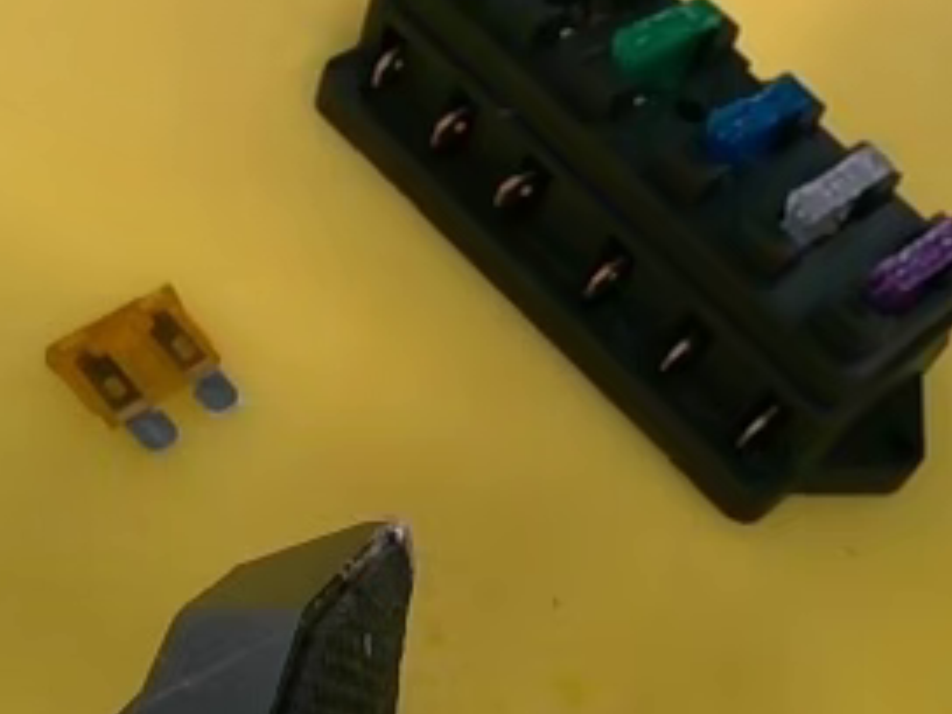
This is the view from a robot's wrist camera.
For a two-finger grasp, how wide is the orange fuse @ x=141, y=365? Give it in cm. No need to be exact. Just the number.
2
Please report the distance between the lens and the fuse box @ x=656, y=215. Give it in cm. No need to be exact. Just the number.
19
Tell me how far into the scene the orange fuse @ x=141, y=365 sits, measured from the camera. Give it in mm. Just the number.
180
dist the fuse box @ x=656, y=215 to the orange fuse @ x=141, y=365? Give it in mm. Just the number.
72
